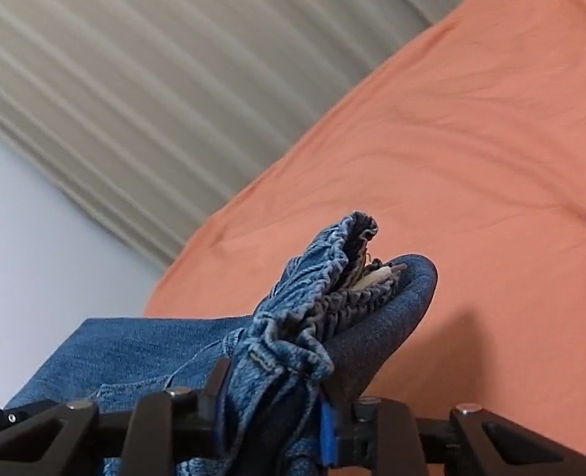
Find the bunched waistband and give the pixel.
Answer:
(317, 295)

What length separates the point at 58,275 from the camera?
139.5 cm

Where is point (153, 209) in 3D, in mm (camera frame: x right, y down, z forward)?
(-525, -113, 1673)

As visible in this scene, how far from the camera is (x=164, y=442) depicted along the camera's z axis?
7.4 centimetres

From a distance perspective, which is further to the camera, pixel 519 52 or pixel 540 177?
pixel 519 52

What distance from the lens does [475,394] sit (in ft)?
0.996

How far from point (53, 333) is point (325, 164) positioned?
3.341 ft

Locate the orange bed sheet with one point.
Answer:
(555, 161)

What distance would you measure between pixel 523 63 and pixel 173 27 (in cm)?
117.3

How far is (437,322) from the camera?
14.91 inches

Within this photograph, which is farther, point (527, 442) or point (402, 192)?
point (402, 192)

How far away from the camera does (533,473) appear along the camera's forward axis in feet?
0.193

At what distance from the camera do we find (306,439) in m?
0.117

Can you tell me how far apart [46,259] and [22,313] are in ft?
0.771

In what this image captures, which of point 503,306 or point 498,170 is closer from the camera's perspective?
point 503,306

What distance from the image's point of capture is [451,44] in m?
0.698

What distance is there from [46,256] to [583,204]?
153.2cm

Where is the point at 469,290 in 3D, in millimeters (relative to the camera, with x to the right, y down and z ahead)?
(152, 44, 371)

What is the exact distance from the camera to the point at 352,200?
61.9 centimetres
